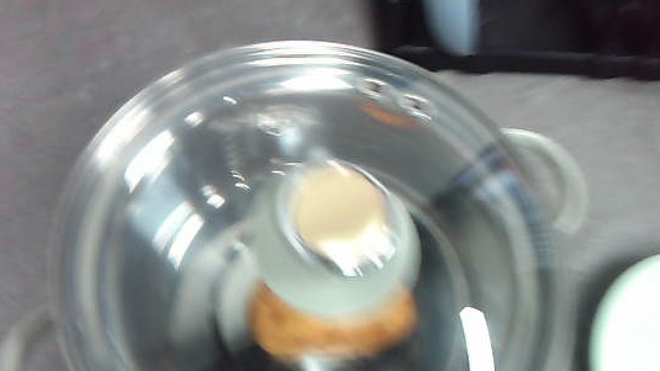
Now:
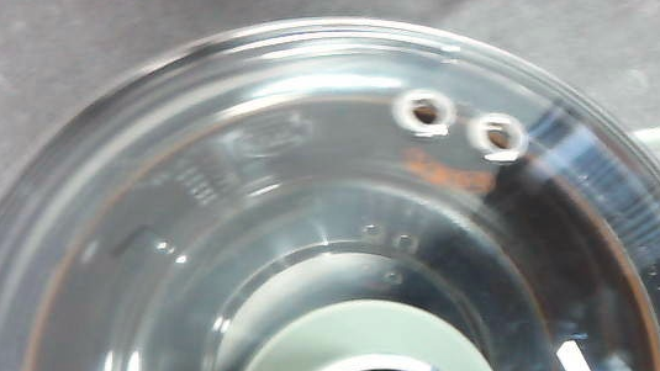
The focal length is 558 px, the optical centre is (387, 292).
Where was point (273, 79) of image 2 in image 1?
[290, 70]
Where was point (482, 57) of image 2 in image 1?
[409, 70]
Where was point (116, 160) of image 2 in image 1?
[195, 104]
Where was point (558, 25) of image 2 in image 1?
[474, 102]
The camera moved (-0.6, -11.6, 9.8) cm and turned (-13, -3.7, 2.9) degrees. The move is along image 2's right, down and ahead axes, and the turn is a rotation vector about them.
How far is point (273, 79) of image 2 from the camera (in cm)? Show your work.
In image 1: (290, 70)
Lens distortion: small
Without the rotation = (290, 70) rotated by (13, 3.7, -2.9) degrees = (301, -86)
Parallax in y = -86 − 79 = -165 px
Pixels from centre = -86 − 292 = -378 px
Depth = (focal length × move down − pixels from centre × move ahead) ÷ parallax = (558 × (-11.6) − (-378) × 9.8) ÷ (-165) = (-6472.8 − (-3704.4)) ÷ (-165) = -2768.4 ÷ (-165) = 16.8 cm
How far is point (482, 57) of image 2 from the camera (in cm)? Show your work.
In image 1: (409, 70)
Lens distortion: small
Without the rotation = (409, 70) rotated by (13, 3.7, -2.9) degrees = (434, -98)
Parallax in y = -98 − 57 = -155 px
Pixels from centre = -98 − 292 = -390 px
Depth = (focal length × move down − pixels from centre × move ahead) ÷ parallax = (558 × (-11.6) − (-390) × 9.8) ÷ (-155) = (-6472.8 − (-3822)) ÷ (-155) = -2650.8 ÷ (-155) = 17.1 cm
